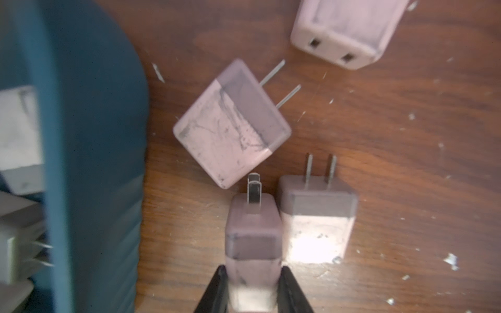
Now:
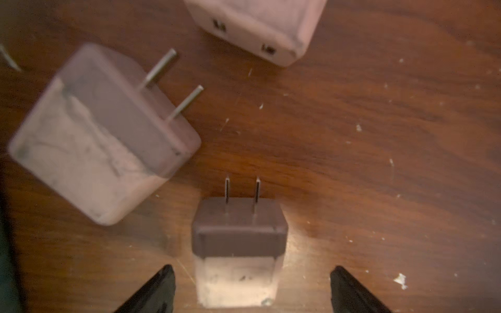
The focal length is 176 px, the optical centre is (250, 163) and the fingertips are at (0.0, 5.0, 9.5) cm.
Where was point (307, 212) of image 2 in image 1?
[364, 190]
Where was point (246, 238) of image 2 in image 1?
[326, 200]
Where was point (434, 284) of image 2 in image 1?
[485, 267]
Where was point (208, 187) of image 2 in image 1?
[283, 167]
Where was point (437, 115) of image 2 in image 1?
[483, 103]
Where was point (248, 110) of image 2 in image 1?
[320, 104]
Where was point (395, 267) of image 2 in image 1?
[445, 246]
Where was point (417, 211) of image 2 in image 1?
[467, 192]
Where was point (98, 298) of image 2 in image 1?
[186, 261]
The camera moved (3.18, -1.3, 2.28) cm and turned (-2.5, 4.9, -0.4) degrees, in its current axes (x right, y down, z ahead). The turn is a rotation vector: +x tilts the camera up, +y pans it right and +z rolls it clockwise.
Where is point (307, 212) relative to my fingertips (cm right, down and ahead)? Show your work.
Same point in image 1: (364, 190)
Lens distortion: small
With the camera's turn undone = (364, 190) rotated by (2.5, -4.9, 0.4) degrees = (343, 182)
Parallax in x = 343 − 307 = 36 px
Pixels from centre = 343 − 250 = 93 px
Depth = (focal length × move right − pixels from centre × move ahead) ÷ parallax = (176 × 3.18 − 93 × 2.28) ÷ 36 = (559.68 − 212.04) ÷ 36 = 347.64 ÷ 36 = 9.7 cm
Right of the camera ≈ 3.2 cm
Down from the camera ≈ 2.5 cm
Offset = (right, down, depth) − fingertips = (3.2, 2.5, 9.7) − (0.0, 5.0, 9.5) = (3.2, -2.5, 0.2) cm
If I closed now, would that point be between the fingertips? no
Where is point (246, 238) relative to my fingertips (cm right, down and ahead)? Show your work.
Same point in image 1: (326, 200)
Lens distortion: small
With the camera's turn undone = (326, 200) rotated by (2.5, -4.9, 0.4) degrees = (308, 191)
Parallax in x = 308 − 246 = 62 px
Pixels from centre = 308 − 250 = 58 px
Depth = (focal length × move right − pixels from centre × move ahead) ÷ parallax = (176 × 3.18 − 58 × 2.28) ÷ 62 = (559.68 − 132.24) ÷ 62 = 427.44 ÷ 62 = 6.9 cm
Right of the camera ≈ -0.1 cm
Down from the camera ≈ 2.8 cm
Offset = (right, down, depth) − fingertips = (-0.1, 2.8, 6.9) − (0.0, 5.0, 9.5) = (-0.1, -2.2, -2.6) cm
If I closed now, would that point be between the fingertips? no
